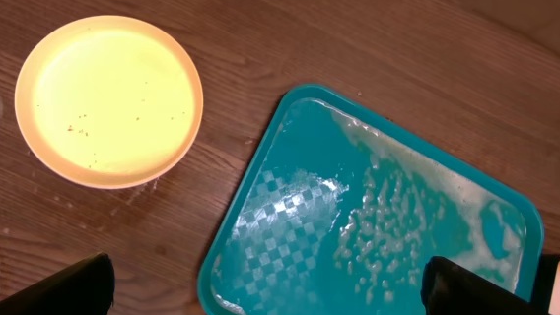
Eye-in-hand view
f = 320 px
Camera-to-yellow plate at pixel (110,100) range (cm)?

34.6 cm

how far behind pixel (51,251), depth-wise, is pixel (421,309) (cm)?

8.8 cm

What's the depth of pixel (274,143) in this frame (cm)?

39.4 cm

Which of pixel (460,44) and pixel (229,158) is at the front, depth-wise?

pixel (229,158)

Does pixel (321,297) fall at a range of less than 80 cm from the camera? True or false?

true

